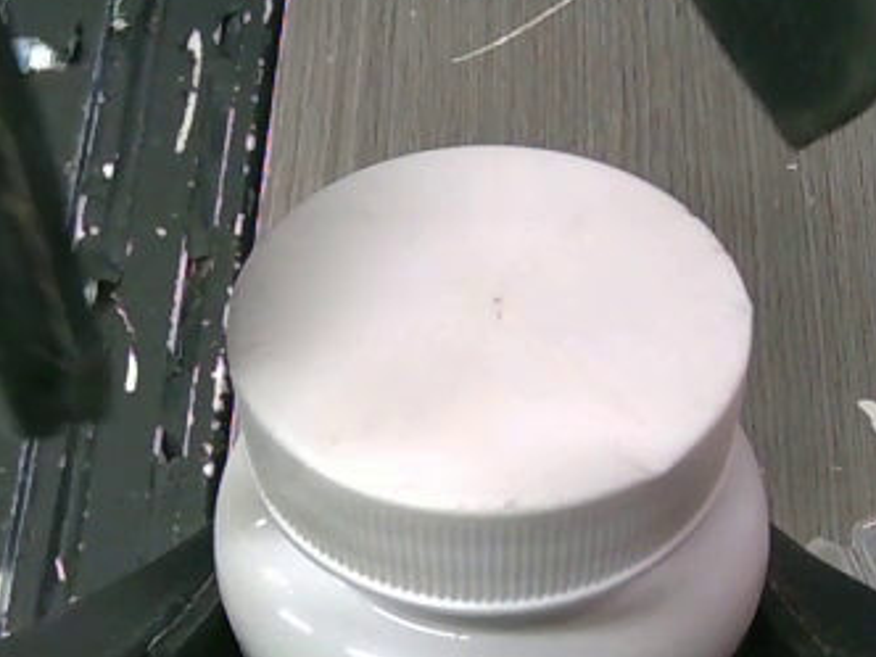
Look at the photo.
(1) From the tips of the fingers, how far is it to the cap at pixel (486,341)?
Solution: ~7.6cm
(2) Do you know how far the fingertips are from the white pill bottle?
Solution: ~8.1cm
